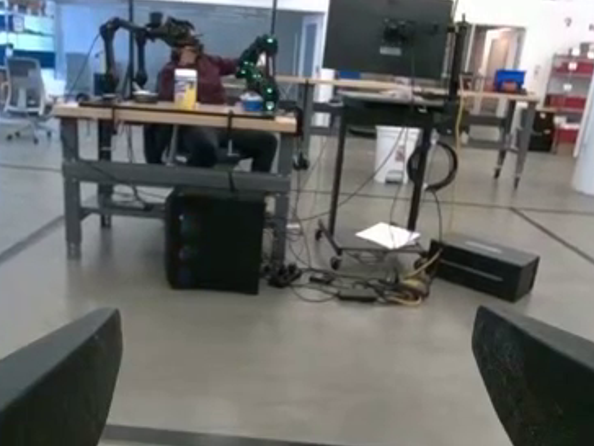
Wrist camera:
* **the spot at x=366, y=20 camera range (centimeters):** 206
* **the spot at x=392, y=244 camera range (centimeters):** 248
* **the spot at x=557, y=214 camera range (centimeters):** 331
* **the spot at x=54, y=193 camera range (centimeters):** 290
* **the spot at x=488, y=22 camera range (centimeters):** 422
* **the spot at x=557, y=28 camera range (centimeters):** 436
